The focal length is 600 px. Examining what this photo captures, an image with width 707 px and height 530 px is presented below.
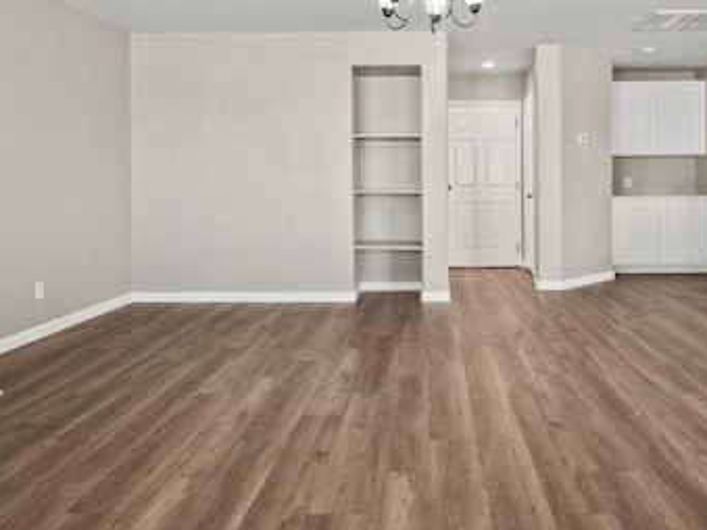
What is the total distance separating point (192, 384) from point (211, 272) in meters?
2.62

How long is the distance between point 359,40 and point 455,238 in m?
3.19

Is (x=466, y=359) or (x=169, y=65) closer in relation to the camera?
(x=466, y=359)

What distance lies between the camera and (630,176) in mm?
7472

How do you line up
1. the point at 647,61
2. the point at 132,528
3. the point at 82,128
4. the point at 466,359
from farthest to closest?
the point at 647,61 → the point at 82,128 → the point at 466,359 → the point at 132,528

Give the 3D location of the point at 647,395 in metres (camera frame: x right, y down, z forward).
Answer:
(1.58, 0.69, 3.14)

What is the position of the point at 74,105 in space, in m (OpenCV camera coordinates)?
(-2.25, -1.34, 5.16)

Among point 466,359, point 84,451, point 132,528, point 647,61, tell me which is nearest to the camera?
point 132,528

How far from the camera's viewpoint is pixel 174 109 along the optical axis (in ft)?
19.7

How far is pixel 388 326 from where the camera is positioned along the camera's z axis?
16.4 feet

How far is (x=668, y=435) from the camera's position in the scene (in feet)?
8.66

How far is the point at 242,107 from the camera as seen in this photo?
592 cm

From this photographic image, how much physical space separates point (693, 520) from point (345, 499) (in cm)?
120

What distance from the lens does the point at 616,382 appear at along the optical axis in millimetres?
3362

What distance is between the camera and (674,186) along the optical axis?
7389 mm

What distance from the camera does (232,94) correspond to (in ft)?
19.4

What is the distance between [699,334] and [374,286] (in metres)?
3.34

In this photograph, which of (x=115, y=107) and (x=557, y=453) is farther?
(x=115, y=107)

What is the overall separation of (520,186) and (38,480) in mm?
6456

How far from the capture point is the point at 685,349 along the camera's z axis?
3.93m

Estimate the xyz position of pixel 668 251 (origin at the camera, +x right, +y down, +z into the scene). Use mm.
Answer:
(3910, -173, 7037)

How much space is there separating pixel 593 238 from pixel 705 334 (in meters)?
2.36

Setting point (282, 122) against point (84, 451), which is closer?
point (84, 451)
